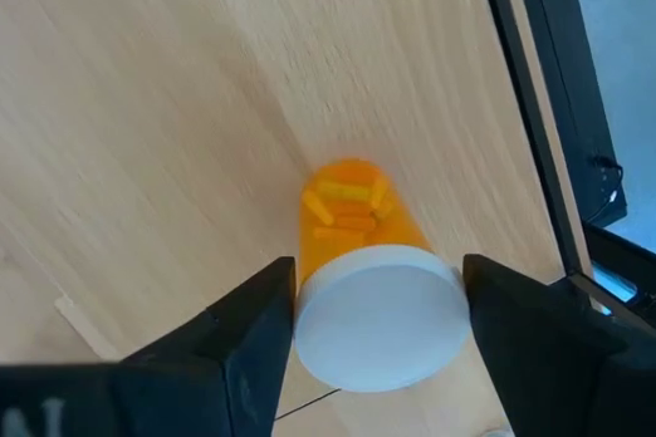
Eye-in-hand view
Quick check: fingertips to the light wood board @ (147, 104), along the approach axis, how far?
Roughly 4.8 centimeters.
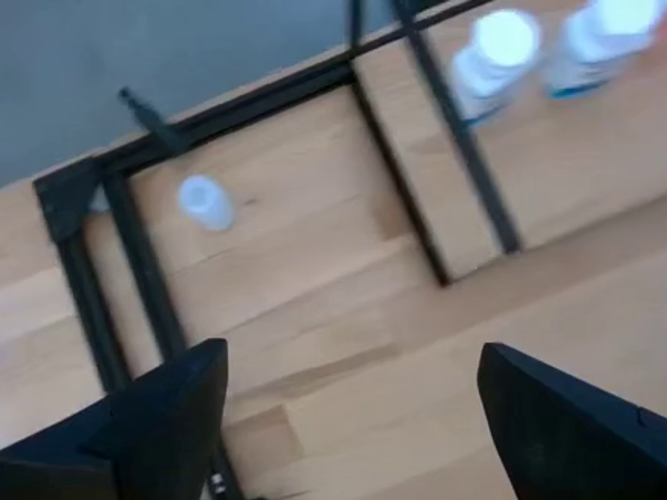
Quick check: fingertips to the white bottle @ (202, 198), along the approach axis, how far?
Roughly 29.1 centimeters.
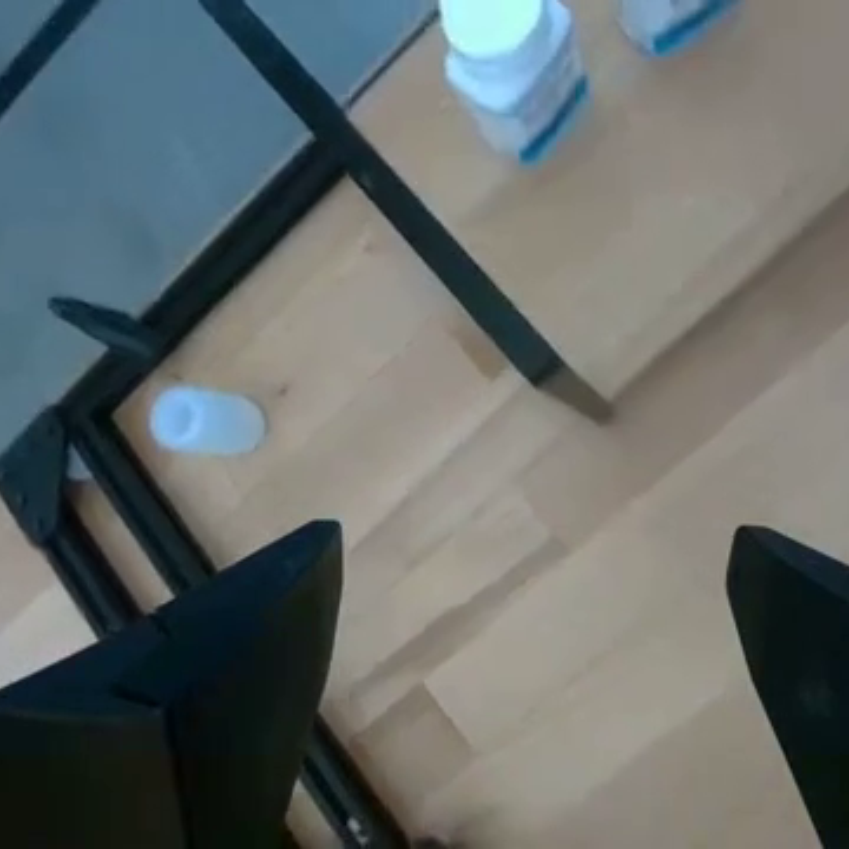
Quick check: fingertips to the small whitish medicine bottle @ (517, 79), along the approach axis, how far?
Roughly 22.7 centimeters.
